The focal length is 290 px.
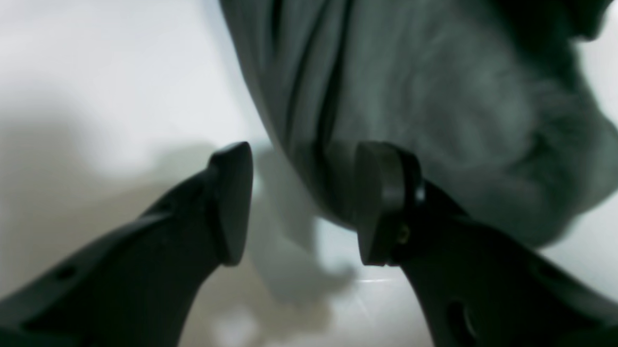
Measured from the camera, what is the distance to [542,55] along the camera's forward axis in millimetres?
181

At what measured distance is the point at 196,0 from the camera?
0.504 feet

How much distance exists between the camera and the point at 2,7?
0.451 ft

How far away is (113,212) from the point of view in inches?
5.14

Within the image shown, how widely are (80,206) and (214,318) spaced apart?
0.079m

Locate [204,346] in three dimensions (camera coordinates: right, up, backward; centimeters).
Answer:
(-4.7, -7.7, -12.7)

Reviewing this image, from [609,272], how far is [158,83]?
0.905 feet

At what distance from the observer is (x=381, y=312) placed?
14.0cm

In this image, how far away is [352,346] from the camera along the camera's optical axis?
0.135 m

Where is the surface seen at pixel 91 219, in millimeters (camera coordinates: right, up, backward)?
(-97, -21, -129)

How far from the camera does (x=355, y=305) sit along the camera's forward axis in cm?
13.9

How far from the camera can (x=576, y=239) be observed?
0.170 meters

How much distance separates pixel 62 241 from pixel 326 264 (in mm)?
119

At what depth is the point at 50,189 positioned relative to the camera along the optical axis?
0.424 feet

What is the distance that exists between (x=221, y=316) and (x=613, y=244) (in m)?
0.231

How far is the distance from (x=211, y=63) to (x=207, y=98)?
19 millimetres

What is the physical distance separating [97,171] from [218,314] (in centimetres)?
8.5

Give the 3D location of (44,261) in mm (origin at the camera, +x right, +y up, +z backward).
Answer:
(-116, -38, -125)
